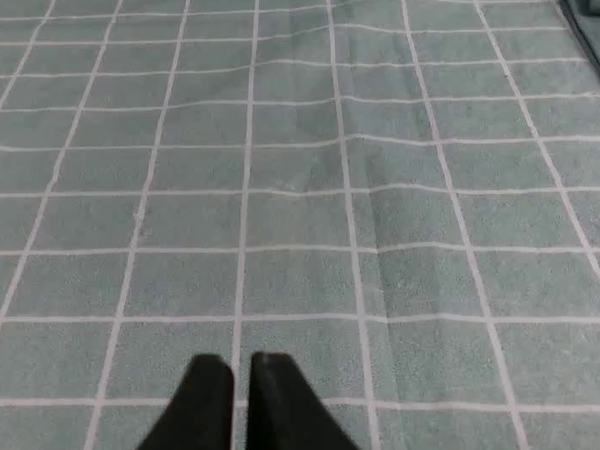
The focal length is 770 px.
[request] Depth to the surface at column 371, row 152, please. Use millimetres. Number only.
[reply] 378
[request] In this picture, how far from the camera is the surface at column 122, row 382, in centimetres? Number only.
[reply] 26.9
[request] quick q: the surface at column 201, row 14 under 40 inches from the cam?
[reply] Yes
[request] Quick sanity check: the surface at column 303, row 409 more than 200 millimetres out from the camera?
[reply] No
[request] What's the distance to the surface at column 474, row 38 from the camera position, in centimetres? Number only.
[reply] 47.0
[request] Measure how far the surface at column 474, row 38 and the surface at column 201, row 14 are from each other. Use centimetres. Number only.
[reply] 17.4
